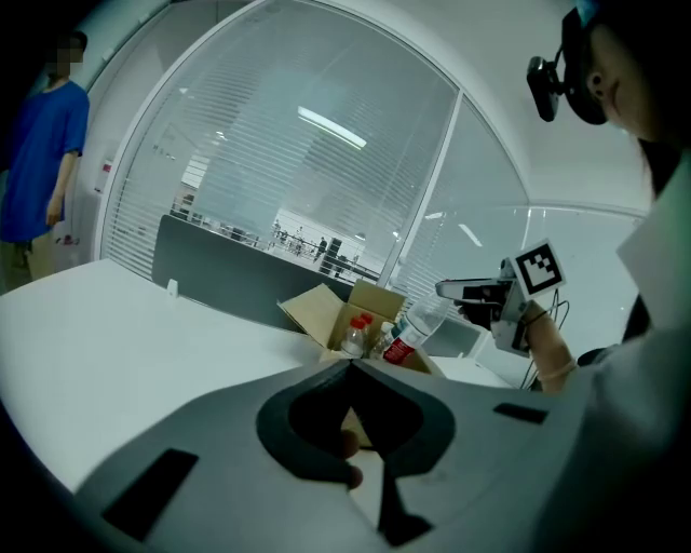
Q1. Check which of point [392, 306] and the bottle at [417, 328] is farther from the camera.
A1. Point [392, 306].

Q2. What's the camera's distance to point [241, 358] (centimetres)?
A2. Approximately 35.8 cm.

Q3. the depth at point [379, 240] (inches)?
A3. Approximately 25.9 in.

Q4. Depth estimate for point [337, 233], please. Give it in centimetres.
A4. Approximately 60.2 cm.

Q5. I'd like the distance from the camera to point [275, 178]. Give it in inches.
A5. Approximately 19.4 in.

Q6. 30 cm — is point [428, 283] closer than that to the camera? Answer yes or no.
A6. No.

